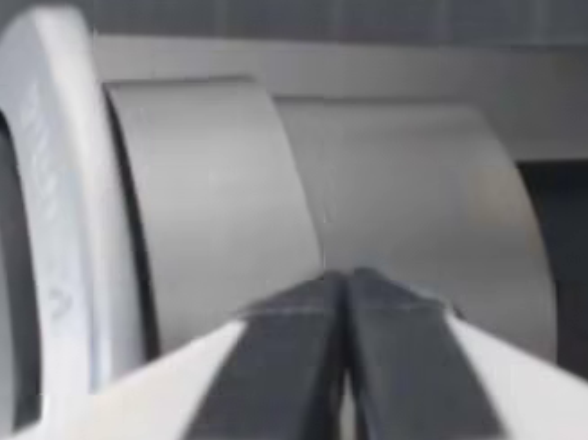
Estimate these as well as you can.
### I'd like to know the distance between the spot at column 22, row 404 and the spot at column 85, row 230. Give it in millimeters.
37

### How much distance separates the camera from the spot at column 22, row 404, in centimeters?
19.6

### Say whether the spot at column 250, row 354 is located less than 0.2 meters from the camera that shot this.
yep

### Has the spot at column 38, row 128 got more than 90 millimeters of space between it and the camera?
yep

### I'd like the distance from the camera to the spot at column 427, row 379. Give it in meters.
0.082

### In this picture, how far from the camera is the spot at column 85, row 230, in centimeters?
17.9

